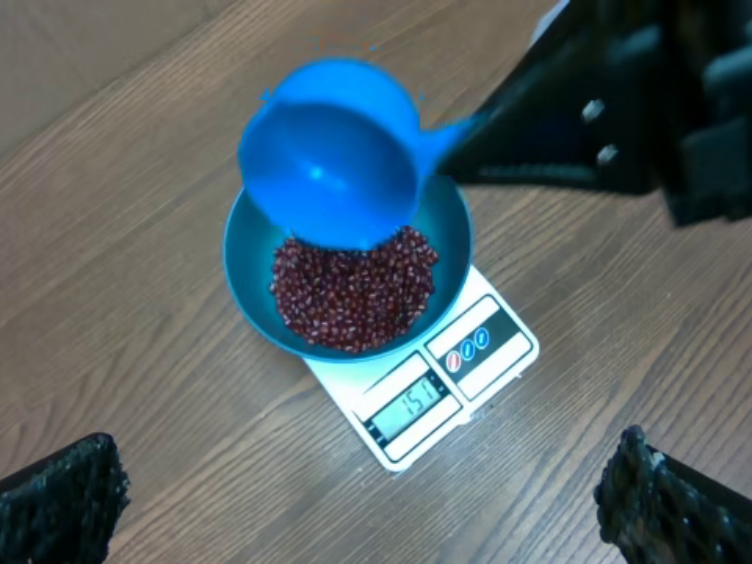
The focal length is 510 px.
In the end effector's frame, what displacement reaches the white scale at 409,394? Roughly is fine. Right: 3cm, down: 17cm and forward: 24cm
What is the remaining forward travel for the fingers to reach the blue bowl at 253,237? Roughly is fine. 28cm
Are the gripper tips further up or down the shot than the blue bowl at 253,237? Down
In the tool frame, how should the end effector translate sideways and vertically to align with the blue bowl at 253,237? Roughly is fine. Left: 9cm and down: 6cm
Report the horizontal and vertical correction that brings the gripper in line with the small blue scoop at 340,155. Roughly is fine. Left: 1cm and up: 2cm
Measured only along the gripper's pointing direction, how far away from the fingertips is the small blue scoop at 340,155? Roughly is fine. 17cm
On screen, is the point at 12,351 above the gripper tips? Yes
